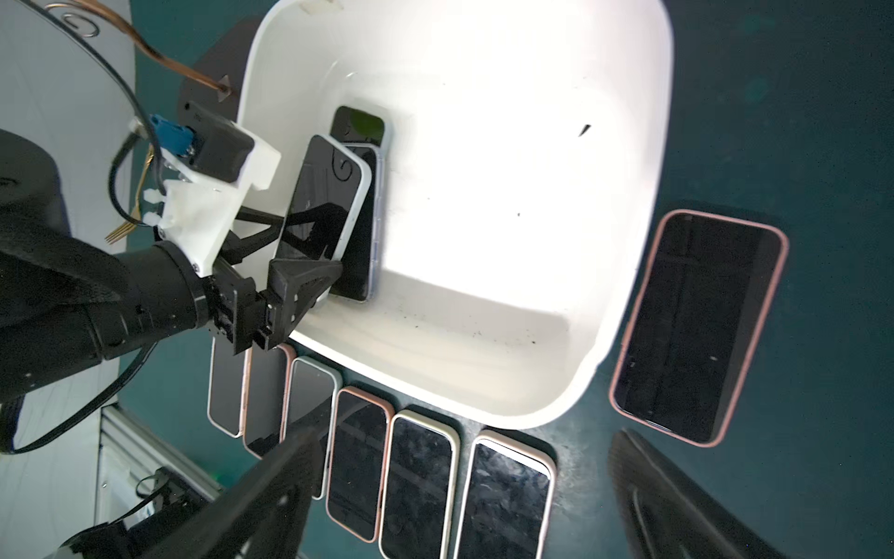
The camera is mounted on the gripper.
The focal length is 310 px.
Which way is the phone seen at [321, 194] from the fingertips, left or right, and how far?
left 134 mm
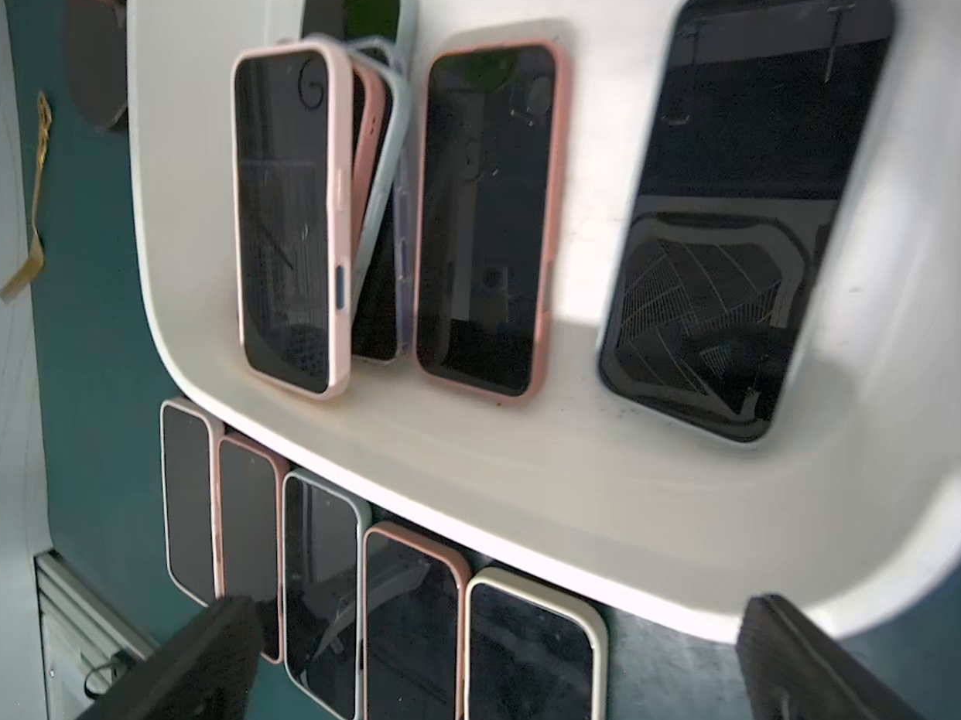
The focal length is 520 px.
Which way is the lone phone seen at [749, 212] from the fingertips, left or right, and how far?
right 96 mm
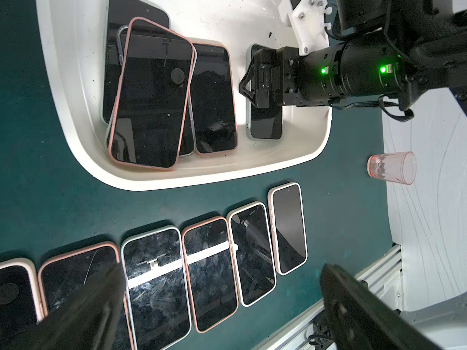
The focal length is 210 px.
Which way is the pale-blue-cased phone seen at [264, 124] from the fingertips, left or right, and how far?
right 68 mm
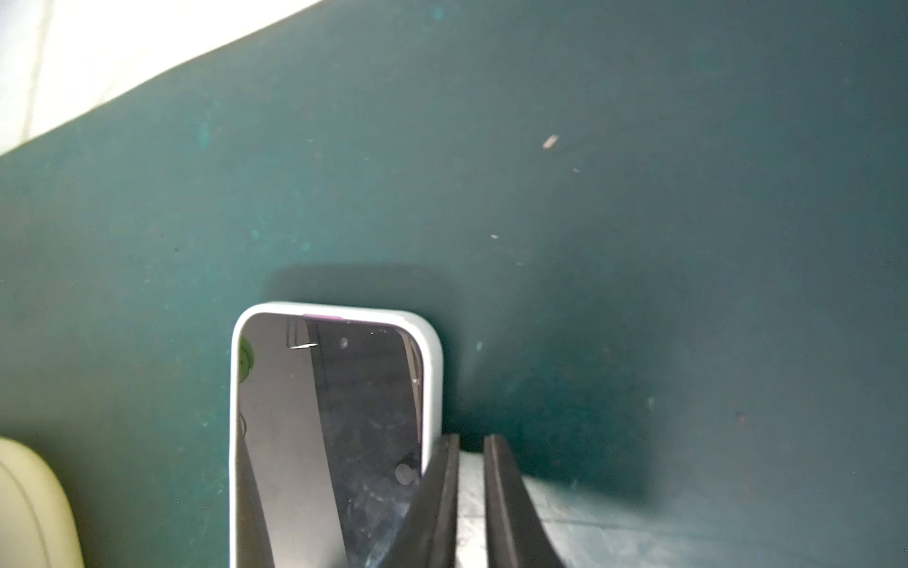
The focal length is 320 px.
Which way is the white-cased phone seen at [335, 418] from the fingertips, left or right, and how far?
left 43 mm
